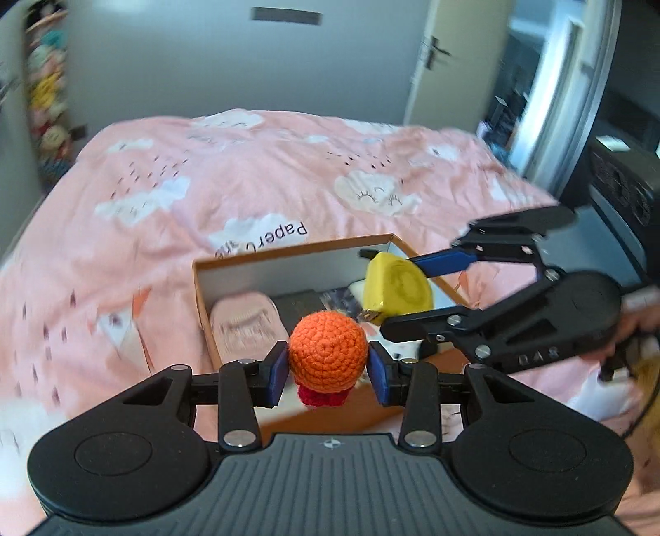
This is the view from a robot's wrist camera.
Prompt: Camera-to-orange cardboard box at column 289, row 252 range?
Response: About 402 mm

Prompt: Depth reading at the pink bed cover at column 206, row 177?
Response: About 544 mm

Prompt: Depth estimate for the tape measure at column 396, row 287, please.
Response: About 193 mm

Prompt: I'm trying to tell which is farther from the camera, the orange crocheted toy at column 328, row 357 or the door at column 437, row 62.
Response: The door

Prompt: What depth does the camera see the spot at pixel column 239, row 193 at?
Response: About 530 mm

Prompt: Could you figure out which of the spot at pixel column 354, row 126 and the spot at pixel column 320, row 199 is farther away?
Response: The spot at pixel column 354, row 126

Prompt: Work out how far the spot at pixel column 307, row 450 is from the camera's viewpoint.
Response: About 57 mm

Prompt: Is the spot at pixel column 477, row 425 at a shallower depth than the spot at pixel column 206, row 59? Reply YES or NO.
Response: YES

